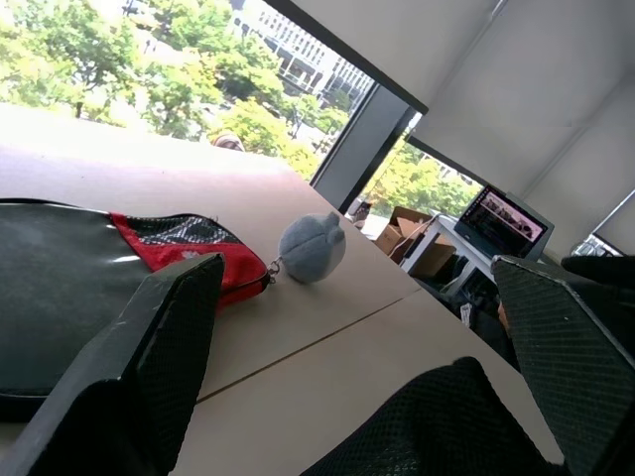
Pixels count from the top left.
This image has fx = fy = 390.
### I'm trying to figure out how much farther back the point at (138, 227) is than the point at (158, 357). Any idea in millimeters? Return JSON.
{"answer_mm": 258}

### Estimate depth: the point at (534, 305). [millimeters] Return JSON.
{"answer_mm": 85}

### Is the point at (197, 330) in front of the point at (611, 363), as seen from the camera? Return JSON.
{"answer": false}

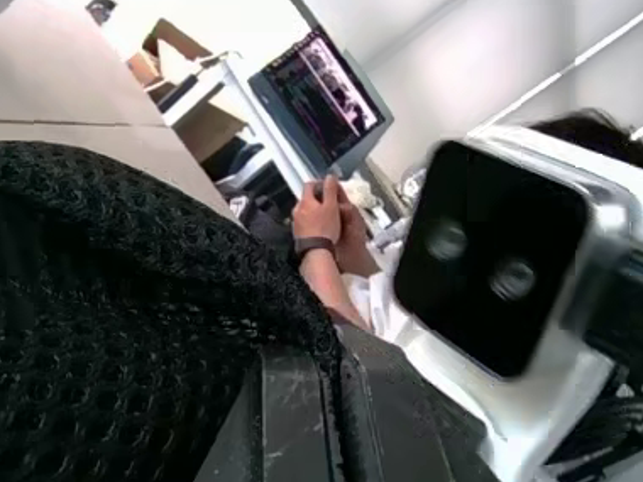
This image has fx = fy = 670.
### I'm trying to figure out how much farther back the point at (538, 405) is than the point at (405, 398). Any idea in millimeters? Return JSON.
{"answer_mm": 57}

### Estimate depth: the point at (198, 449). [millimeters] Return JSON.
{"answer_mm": 84}

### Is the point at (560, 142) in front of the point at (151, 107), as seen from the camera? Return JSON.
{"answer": true}

